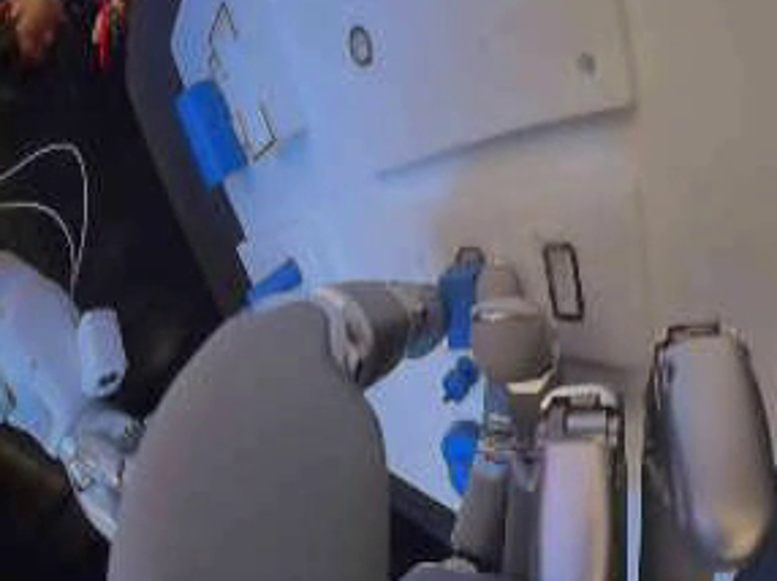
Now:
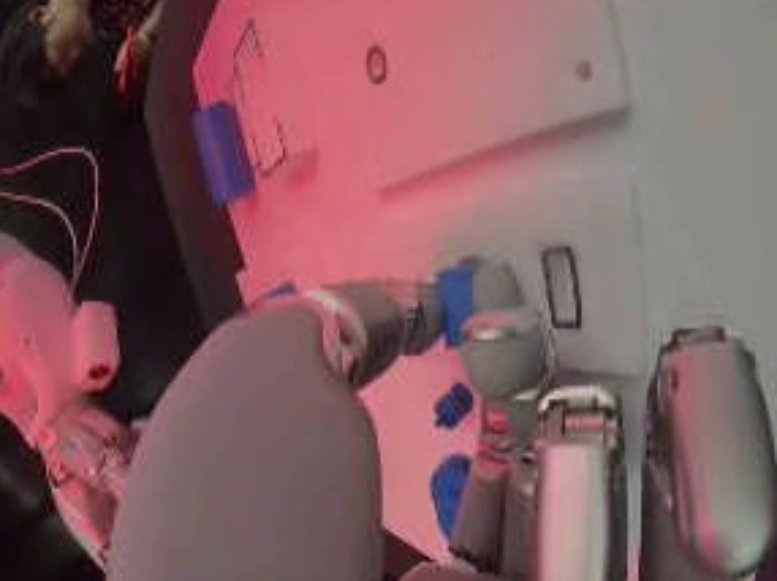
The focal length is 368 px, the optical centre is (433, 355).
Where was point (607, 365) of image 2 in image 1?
[609, 356]
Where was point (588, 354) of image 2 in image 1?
[590, 346]
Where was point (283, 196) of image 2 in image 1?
[278, 177]
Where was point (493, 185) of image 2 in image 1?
[491, 174]
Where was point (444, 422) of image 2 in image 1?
[451, 396]
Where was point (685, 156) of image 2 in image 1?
[694, 156]
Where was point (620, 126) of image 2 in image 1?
[625, 121]
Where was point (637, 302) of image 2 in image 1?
[639, 300]
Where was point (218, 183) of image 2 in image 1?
[210, 163]
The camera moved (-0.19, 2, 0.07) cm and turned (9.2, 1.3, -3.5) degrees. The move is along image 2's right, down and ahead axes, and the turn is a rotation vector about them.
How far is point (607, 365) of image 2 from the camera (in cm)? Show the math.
Same point in image 1: (609, 356)
Lens distortion: too large to triangulate
Estimated depth ≈ 11.8 cm
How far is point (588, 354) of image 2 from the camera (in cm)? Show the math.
Same point in image 1: (590, 346)
Lens distortion: too large to triangulate
Estimated depth ≈ 12.1 cm
